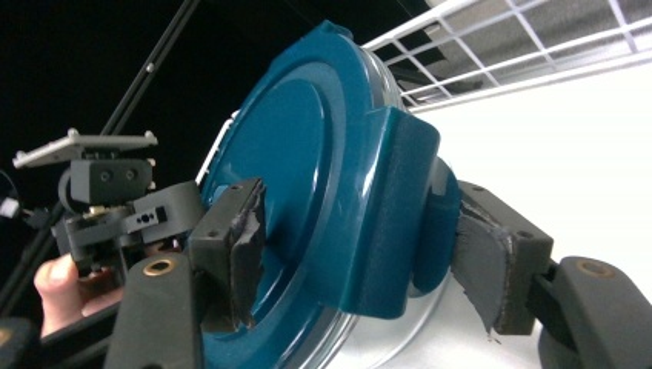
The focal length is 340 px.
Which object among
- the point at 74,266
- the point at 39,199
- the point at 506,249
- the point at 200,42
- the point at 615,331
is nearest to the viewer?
the point at 615,331

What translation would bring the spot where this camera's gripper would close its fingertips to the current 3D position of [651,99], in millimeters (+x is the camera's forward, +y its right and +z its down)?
(99, 198, -60)

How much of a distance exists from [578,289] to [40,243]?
113.6 centimetres

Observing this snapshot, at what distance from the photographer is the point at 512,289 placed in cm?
7.4

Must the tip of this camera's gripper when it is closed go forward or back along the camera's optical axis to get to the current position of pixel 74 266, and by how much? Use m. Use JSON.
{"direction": "forward", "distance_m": 0.079}

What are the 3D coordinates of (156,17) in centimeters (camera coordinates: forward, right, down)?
(102.8, -52.5, -51.6)

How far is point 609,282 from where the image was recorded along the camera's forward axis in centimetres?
6.3

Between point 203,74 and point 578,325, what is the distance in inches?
48.13

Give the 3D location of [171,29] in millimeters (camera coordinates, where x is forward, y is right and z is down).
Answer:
(1043, -484, -485)

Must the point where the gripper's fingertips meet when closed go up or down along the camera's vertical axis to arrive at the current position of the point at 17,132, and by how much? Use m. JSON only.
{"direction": "up", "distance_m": 0.141}

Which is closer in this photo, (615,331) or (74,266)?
(615,331)

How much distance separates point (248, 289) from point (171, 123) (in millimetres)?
1125

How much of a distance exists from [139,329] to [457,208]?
0.078 meters

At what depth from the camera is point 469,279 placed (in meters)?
0.089

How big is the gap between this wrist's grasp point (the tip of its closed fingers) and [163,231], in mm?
107

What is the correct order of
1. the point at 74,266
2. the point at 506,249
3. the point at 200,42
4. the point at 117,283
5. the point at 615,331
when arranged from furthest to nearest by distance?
the point at 200,42
the point at 117,283
the point at 74,266
the point at 506,249
the point at 615,331

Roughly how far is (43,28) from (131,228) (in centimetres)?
107.3

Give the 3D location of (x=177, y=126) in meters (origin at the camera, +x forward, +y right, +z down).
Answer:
(1.090, -0.483, -0.187)

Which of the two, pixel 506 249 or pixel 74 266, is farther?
pixel 74 266

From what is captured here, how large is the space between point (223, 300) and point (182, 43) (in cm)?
119.0

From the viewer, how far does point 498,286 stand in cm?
7.5

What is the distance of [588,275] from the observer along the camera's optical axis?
0.065 meters

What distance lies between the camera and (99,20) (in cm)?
95.4

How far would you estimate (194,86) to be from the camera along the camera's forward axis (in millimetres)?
1108

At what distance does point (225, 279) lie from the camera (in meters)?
0.075

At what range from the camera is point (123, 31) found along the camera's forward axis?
98.6 cm

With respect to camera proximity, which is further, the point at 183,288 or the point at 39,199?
the point at 39,199
